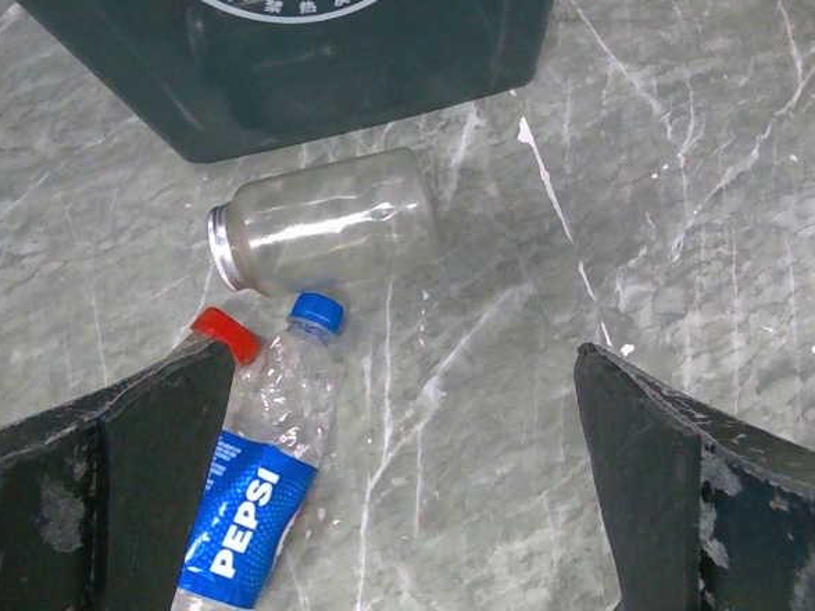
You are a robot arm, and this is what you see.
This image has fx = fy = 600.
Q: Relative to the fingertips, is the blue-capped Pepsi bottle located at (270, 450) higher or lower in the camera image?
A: lower
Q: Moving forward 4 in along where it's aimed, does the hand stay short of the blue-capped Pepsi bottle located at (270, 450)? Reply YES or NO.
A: NO
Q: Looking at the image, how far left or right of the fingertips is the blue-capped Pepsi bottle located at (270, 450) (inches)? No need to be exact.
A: 3 in to the left
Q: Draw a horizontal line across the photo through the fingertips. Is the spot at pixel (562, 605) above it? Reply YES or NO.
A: NO
